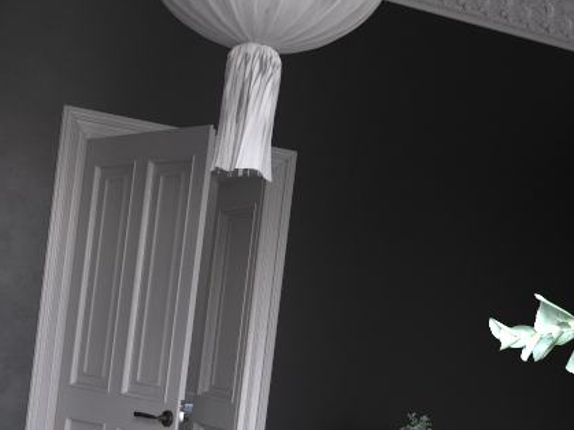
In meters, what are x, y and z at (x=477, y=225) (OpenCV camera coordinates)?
(1.19, 0.07, 7.65)

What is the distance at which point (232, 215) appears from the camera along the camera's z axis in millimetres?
7480

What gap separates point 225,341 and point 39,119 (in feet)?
5.82

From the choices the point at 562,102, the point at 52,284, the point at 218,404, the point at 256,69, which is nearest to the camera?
the point at 256,69

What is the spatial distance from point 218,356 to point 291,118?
58.8 inches

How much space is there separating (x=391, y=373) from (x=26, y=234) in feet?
7.76

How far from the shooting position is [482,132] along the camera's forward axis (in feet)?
25.3

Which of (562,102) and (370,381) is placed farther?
(562,102)

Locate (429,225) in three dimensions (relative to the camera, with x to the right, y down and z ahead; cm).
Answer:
(87, 7, 749)

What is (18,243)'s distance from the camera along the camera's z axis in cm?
635

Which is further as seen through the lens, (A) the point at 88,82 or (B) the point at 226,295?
(B) the point at 226,295

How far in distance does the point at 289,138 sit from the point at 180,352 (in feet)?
6.17

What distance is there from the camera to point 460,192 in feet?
24.9

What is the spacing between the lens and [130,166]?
623 centimetres

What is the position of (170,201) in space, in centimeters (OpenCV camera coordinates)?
(-57, -6, 593)

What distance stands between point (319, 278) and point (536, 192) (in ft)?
5.44

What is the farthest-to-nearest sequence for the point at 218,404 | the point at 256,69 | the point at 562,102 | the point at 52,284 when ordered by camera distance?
the point at 562,102 > the point at 218,404 > the point at 52,284 > the point at 256,69

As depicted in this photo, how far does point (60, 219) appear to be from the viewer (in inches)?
253

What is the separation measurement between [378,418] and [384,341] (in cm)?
46

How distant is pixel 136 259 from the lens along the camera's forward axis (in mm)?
6024

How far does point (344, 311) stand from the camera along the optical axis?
23.6 ft

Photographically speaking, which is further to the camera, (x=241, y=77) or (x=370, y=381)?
(x=370, y=381)

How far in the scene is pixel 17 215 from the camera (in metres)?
6.36
